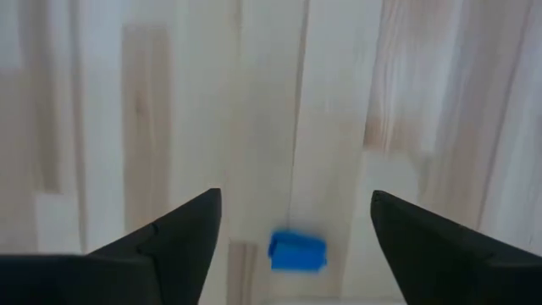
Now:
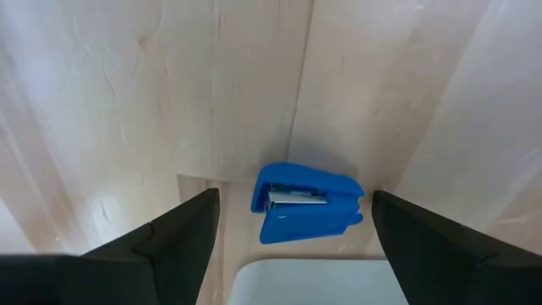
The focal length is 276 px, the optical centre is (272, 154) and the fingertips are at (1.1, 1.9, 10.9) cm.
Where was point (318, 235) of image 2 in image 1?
[303, 270]
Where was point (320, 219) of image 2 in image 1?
[303, 258]
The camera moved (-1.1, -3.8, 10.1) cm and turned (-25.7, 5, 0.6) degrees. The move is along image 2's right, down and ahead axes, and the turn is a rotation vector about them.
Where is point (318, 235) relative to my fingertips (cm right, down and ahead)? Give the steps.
In image 1: (303, 270)
Lens distortion: small
Corrected for the turn = (303, 270) rotated by (25.7, -5, -0.6) degrees = (277, 139)
Parallax in y = 139 - 235 = -96 px
Pixels from centre = 139 - 154 = -15 px
Depth = (focal length * move down - pixels from centre * move ahead) / parallax = (276 * (-3.8) - (-15) * 10.1) / (-96) = (-1048.8 - (-151.5)) / (-96) = -897.3 / (-96) = 9.3 cm
Right of the camera = (x - centre x) * depth / focal length = (318 - 272) * 9.3 / 276 = 1.6 cm
Down from the camera = (y - centre y) * depth / focal length = (235 - 154) * 9.3 / 276 = 2.7 cm
From the fingertips = (right, down, depth) - fingertips = (1.6, 2.7, 9.3) - (1.1, 1.9, 10.9) = (0.5, 0.8, -1.6) cm
If I closed now, would that point be between the fingertips? yes
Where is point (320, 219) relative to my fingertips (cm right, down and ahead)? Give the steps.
In image 1: (303, 258)
Lens distortion: small
Corrected for the turn = (303, 258) rotated by (25.7, -5, -0.6) degrees = (278, 129)
Parallax in y = 129 - 219 = -90 px
Pixels from centre = 129 - 154 = -25 px
Depth = (focal length * move down - pixels from centre * move ahead) / parallax = (276 * (-3.8) - (-25) * 10.1) / (-90) = (-1048.8 - (-252.5)) / (-90) = -796.3 / (-90) = 8.8 cm
Right of the camera = (x - centre x) * depth / focal length = (320 - 272) * 8.8 / 276 = 1.5 cm
Down from the camera = (y - centre y) * depth / focal length = (219 - 154) * 8.8 / 276 = 2.1 cm
From the fingertips = (right, down, depth) - fingertips = (1.5, 2.1, 8.8) - (1.1, 1.9, 10.9) = (0.4, 0.2, -2.1) cm
If I closed now, would that point be between the fingertips? yes
